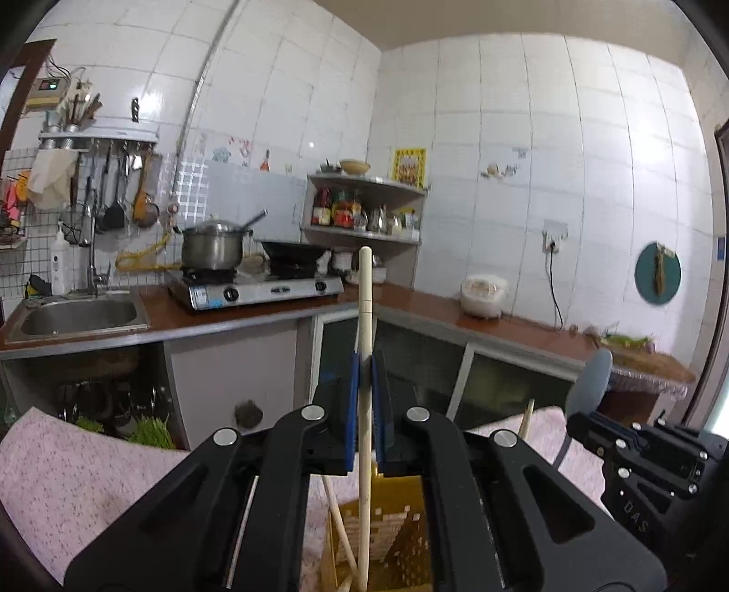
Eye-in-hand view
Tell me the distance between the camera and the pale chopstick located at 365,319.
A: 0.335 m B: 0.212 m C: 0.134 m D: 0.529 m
C: 0.134 m
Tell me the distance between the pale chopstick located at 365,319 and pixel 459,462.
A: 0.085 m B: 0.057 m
A: 0.085 m
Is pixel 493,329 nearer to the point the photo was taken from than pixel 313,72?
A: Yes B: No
A: Yes
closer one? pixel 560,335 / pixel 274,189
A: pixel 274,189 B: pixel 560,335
B: pixel 560,335
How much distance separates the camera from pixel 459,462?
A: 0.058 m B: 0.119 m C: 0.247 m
A: 0.058 m
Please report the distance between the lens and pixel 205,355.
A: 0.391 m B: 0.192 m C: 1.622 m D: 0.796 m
D: 0.796 m
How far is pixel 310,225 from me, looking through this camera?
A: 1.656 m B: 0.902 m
A: 1.656 m
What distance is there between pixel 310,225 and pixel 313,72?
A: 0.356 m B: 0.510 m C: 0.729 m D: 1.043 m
D: 1.043 m
